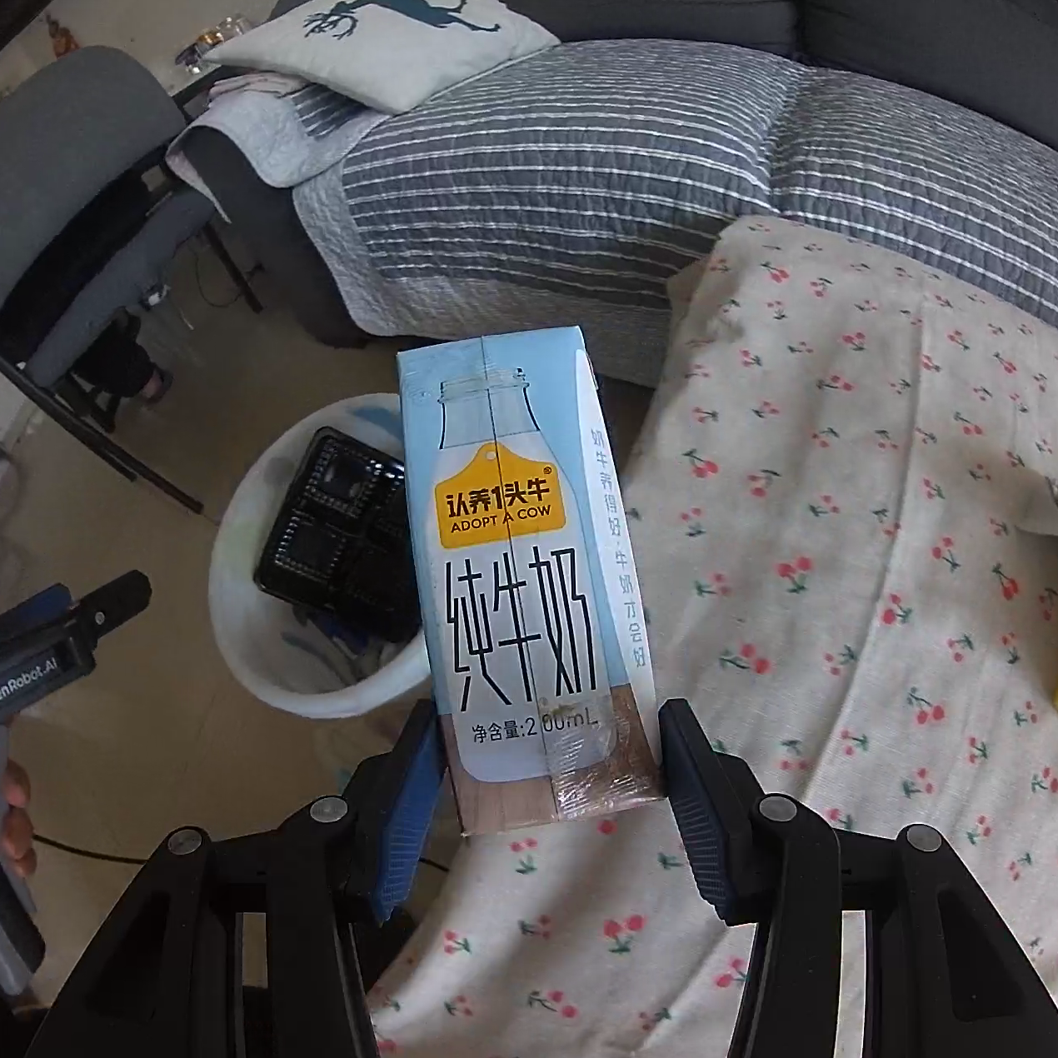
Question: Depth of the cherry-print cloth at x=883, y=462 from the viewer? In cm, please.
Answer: 19.6 centimetres

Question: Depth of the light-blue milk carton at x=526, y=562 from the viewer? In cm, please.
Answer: 10.8 centimetres

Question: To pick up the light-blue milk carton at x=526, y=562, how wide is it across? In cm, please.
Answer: 4.6 centimetres

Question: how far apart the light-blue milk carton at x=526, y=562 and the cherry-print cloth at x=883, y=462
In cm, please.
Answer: 18.6 centimetres

